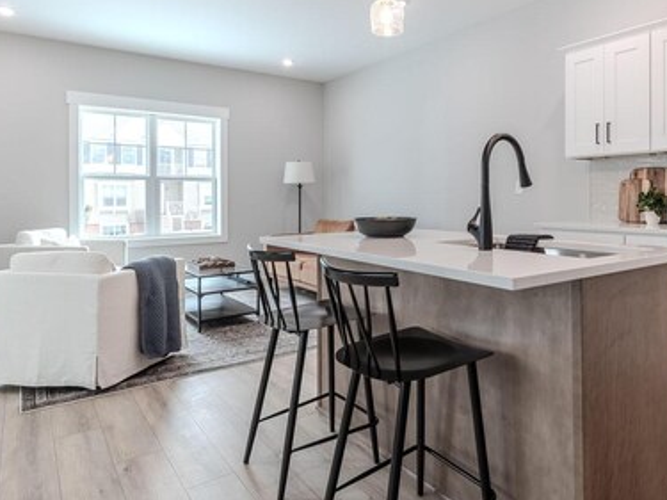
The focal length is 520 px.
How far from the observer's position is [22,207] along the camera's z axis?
18.4 feet

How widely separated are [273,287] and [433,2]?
124 inches

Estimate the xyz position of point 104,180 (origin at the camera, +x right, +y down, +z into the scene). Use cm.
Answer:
(-248, -80, 609)

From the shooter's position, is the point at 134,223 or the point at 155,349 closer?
the point at 155,349

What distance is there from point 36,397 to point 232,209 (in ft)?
12.2

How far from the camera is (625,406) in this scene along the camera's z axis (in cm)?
154

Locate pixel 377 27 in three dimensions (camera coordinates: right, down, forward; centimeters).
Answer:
(22, -106, 236)

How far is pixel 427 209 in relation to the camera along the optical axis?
5347mm

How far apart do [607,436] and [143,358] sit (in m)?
2.87

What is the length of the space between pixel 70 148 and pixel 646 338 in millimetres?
5776

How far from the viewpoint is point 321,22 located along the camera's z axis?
469 centimetres

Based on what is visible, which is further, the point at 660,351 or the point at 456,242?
the point at 456,242

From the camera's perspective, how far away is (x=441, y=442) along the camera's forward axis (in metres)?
2.00

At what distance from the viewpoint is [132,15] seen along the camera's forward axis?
4702 mm

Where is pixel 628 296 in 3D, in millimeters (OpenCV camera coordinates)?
(916, 144, 1513)

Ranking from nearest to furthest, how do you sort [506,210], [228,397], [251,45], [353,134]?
[228,397] < [506,210] < [251,45] < [353,134]

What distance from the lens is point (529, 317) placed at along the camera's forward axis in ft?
5.14

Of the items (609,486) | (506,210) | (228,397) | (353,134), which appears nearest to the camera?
(609,486)

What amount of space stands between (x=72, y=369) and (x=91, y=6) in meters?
3.05

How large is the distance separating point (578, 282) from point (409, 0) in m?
3.47

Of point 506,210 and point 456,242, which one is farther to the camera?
point 506,210

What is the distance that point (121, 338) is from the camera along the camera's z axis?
134 inches

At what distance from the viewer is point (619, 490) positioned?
155 cm
